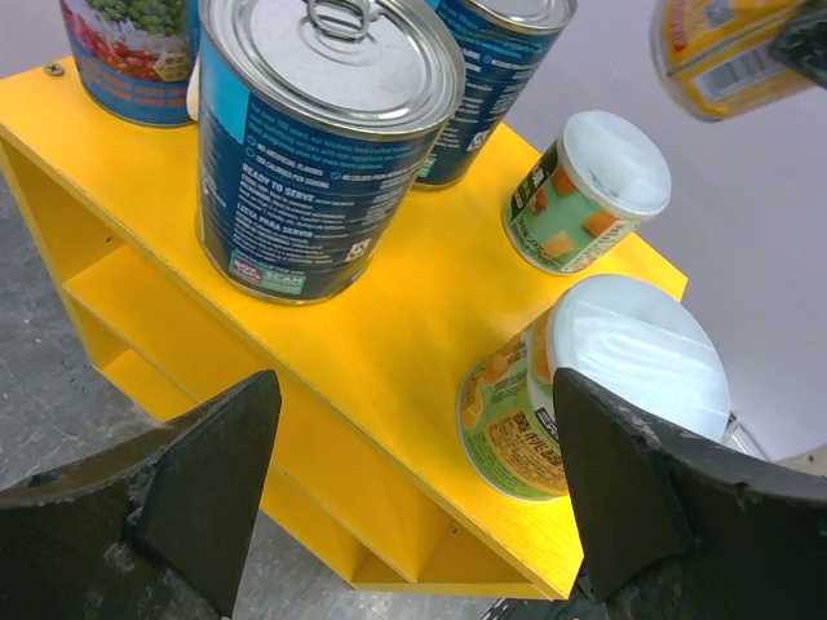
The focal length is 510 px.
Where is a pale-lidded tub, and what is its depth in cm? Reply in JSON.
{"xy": [615, 330], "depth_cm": 18.0}
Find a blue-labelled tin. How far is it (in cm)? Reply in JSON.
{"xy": [328, 97], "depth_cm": 14.7}
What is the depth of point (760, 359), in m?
0.749
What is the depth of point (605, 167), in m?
0.256
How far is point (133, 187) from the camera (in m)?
0.228
